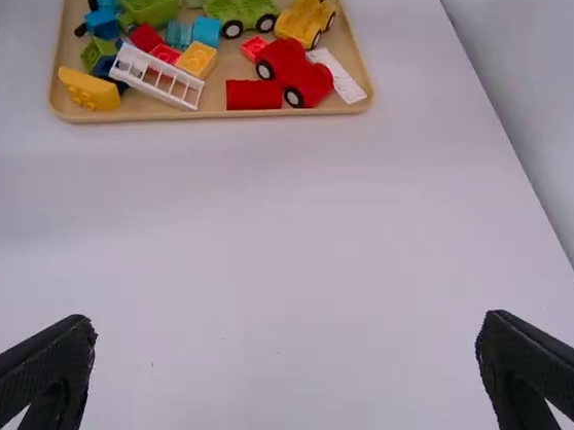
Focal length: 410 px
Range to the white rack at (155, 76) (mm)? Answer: 456 millimetres
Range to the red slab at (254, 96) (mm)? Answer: 463 millimetres
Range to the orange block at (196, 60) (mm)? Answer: 474 millimetres
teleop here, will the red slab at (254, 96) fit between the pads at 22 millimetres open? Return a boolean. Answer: false
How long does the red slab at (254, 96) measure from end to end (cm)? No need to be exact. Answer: 6 centimetres
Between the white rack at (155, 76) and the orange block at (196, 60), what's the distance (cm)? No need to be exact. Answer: 5 centimetres
